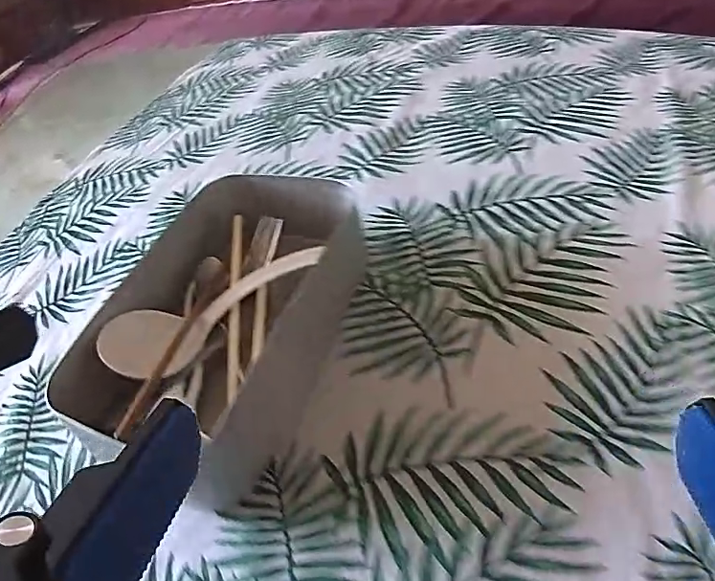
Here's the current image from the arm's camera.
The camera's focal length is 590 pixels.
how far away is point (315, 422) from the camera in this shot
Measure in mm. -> Approx. 308 millimeters.
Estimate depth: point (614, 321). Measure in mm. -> Approx. 308 millimeters.
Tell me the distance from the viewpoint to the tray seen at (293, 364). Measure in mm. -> Approx. 304 millimeters.
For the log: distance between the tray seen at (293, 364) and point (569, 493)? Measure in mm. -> Approx. 151 millimeters.
